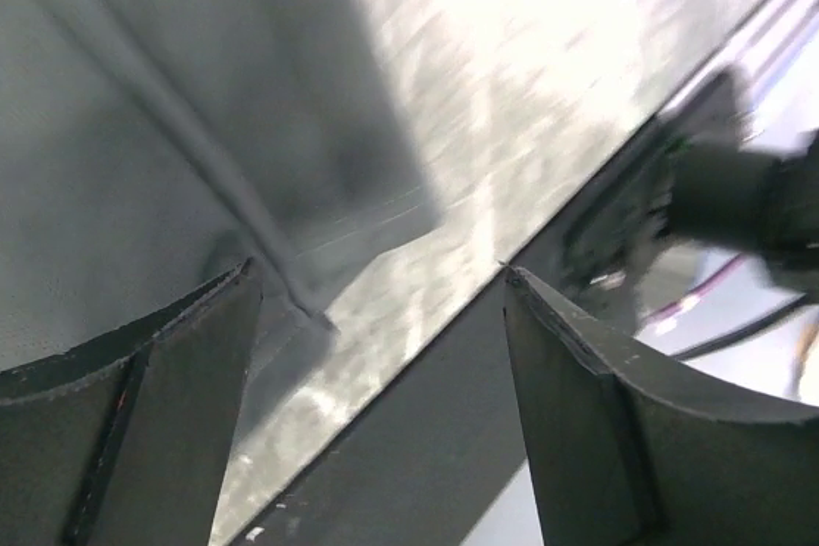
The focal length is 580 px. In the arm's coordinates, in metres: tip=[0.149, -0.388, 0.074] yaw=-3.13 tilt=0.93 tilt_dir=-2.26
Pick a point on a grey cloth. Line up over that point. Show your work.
Grey cloth: at (165, 109)
Where the gripper would land: (263, 228)
Gap right in the image ≈ -0.031 m
Gap up in the image ≈ 0.041 m
Image right, in the arm's axes = (cos(yaw), sin(yaw)) = (cos(-3.13), sin(-3.13)) = (-1.000, -0.012)
Image up, in the arm's axes = (-sin(yaw), cos(yaw)) = (0.012, -1.000)
Move = gap right × image right + gap up × image up = -0.031 × (-1.000, -0.012) + 0.041 × (0.012, -1.000) = (0.031, -0.041) m
New position = tip + move = (0.149, -0.388) + (0.031, -0.041) = (0.180, -0.429) m
Length of the move = √(0.031² + (-0.041)²) = 0.051 m
Lined up to begin with (within 0.02 m)? 0.051 ≥ 0.02, so no
